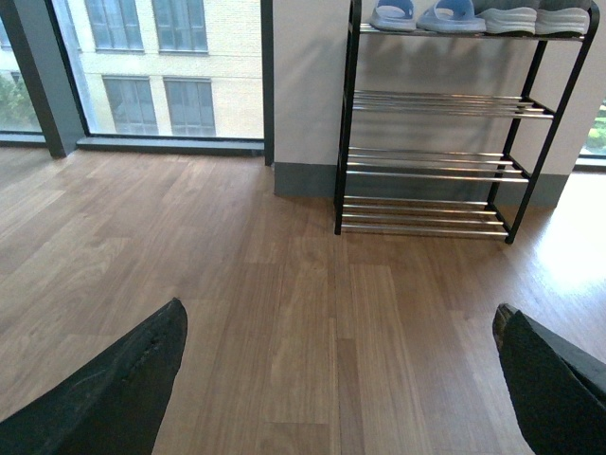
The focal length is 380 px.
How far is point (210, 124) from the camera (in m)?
1.52
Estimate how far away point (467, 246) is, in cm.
102.3
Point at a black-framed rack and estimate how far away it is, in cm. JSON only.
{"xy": [468, 218], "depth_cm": 112.8}
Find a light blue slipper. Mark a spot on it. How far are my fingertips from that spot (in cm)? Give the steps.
Where the fingertips would meet: pixel (335, 312), depth ~ 10.2 cm
Light blue slipper: pixel (449, 16), depth ~ 76.6 cm
Forward = object depth - fingertip depth = 76.6 - 10.2 = 66.4 cm
Right of the fingertips ~ 29.1 cm
Down from the fingertips ~ -46.3 cm
Distance = sqrt(forward**2 + right**2 + down**2) = sqrt(66.4**2 + 29.1**2 + (-46.3)**2) = 86.0 cm
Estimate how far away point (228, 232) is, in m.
1.07
